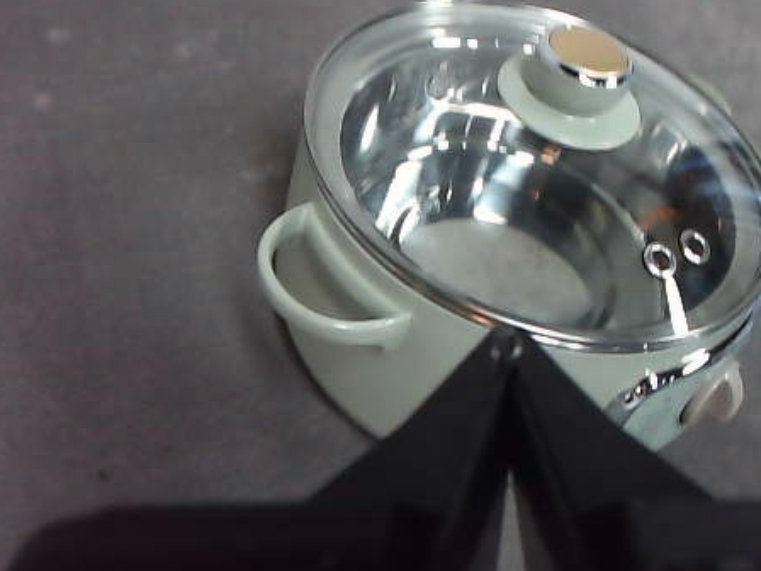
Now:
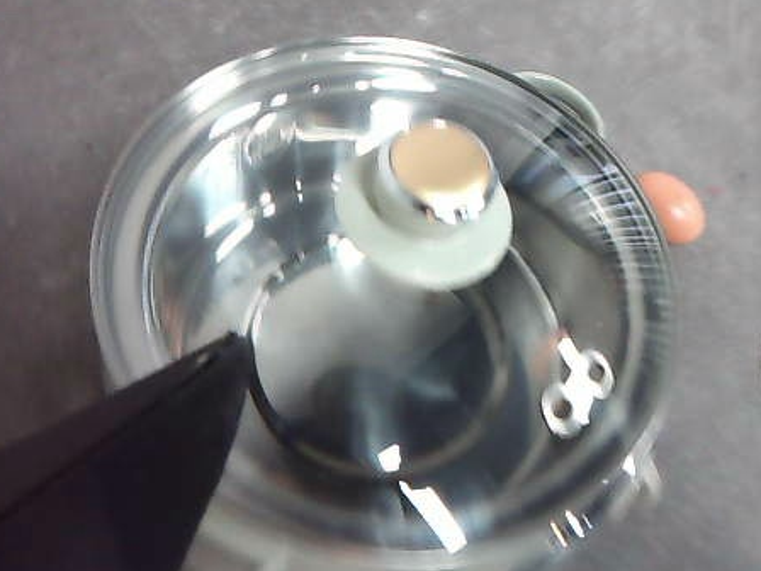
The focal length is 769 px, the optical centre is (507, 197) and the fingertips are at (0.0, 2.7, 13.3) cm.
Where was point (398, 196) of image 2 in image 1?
[553, 63]
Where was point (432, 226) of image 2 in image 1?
[575, 96]
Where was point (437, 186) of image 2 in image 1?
[584, 66]
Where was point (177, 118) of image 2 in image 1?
[395, 29]
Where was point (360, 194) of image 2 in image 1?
[521, 81]
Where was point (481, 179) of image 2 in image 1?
[618, 70]
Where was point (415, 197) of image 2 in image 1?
[566, 66]
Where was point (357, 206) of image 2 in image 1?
[518, 88]
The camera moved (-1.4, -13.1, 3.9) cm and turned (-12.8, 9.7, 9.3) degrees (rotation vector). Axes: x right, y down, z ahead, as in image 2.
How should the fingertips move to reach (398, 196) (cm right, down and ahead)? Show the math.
In image 1: (553, 63)
Lens distortion: small
Without the rotation = (553, 63) rotated by (12.8, -9.7, -9.3) degrees = (382, -121)
Shift in y = -121 - 196 = -317 px
Pixels from centre = -121 - 197 = -318 px
Depth = (focal length * move down - pixels from centre * move ahead) / shift = (769 * (-13.1) - (-318) * 3.9) / (-317) = (-10073.9 - (-1240.2)) / (-317) = -8833.7 / (-317) = 27.9 cm
Right of the camera = (x - centre x) * depth / focal length = (398 - 507) * 27.9 / 769 = -4.0 cm
Down from the camera = (y - centre y) * depth / focal length = (196 - 197) * 27.9 / 769 = 0.0 cm
From the fingertips = (right, down, depth) - fingertips = (-4.0, 0.0, 27.9) - (0.0, 2.7, 13.3) = (-4.0, -2.7, 14.6) cm
Between the fingers? no
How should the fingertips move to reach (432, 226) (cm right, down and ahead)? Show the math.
In image 1: (575, 96)
Lens distortion: small
Without the rotation = (575, 96) rotated by (12.8, -9.7, -9.3) degrees = (412, -87)
Shift in y = -87 - 226 = -313 px
Pixels from centre = -87 - 197 = -284 px
Depth = (focal length * move down - pixels from centre * move ahead) / shift = (769 * (-13.1) - (-284) * 3.9) / (-313) = (-10073.9 - (-1107.6)) / (-313) = -8966.3 / (-313) = 28.6 cm
Right of the camera = (x - centre x) * depth / focal length = (432 - 507) * 28.6 / 769 = -2.8 cm
Down from the camera = (y - centre y) * depth / focal length = (226 - 197) * 28.6 / 769 = 1.1 cm
From the fingertips = (right, down, depth) - fingertips = (-2.8, 1.1, 28.6) - (0.0, 2.7, 13.3) = (-2.8, -1.6, 15.3) cm
Between the fingers? no
